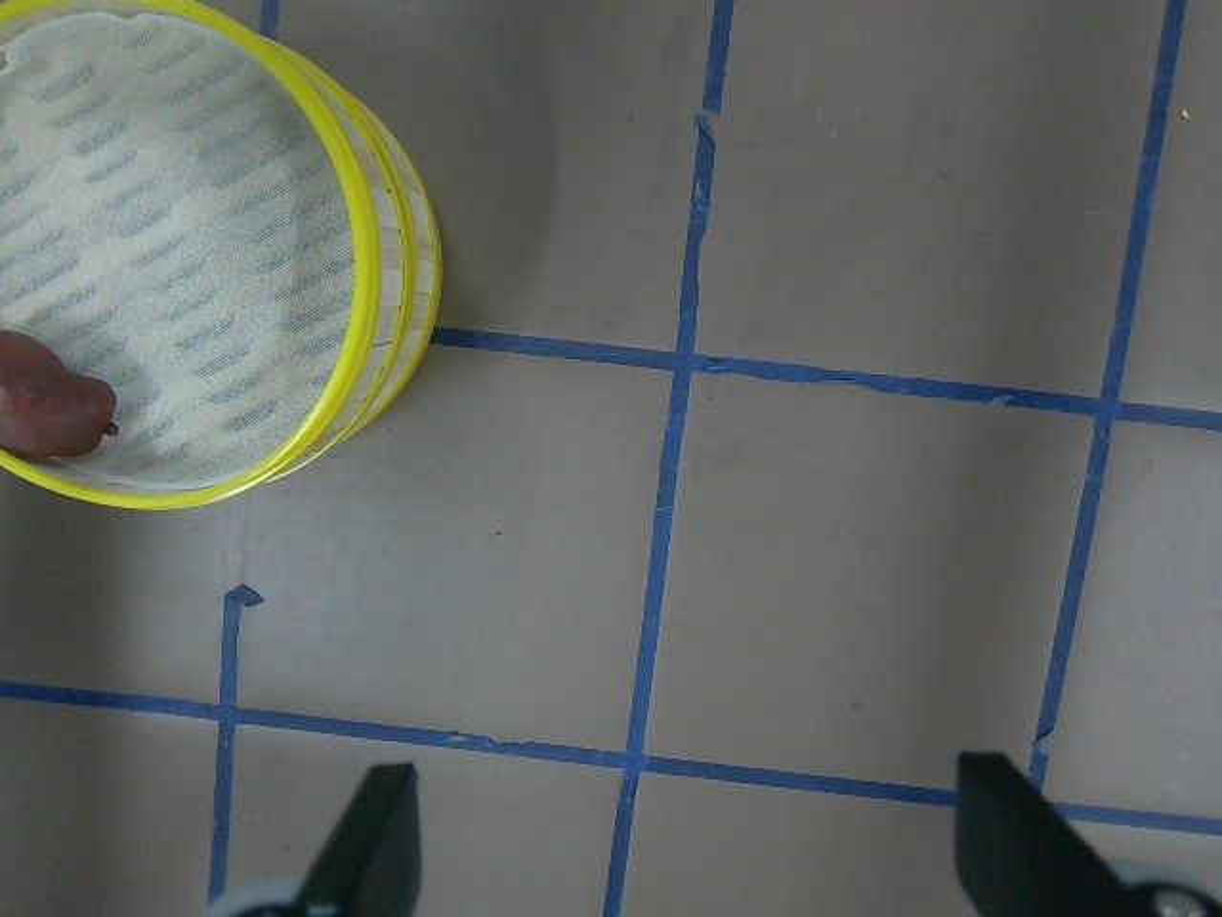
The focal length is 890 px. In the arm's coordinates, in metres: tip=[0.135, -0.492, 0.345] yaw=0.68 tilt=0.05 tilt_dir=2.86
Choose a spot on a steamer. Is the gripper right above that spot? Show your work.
Steamer: at (394, 289)
Going straight down, the gripper lands at: (655, 516)
Offset right in the picture ≈ -0.116 m
Offset up in the picture ≈ 0.118 m
Picture right, in the arm's axes = (cos(yaw), sin(yaw)) = (cos(0.68), sin(0.68)) = (0.778, 0.629)
Picture up, in the arm's axes = (-sin(yaw), cos(yaw)) = (-0.629, 0.778)
Move = offset right × picture right + offset up × picture up = -0.116 × (0.778, 0.629) + 0.118 × (-0.629, 0.778) = (-0.164, 0.019) m
Target = tip + move = (0.135, -0.492) + (-0.164, 0.019) = (-0.029, -0.473) m
Distance to move = √((-0.164)² + 0.019²) = 0.165 m
Lined up (within 0.02 m)? 0.165 ≥ 0.02, so no
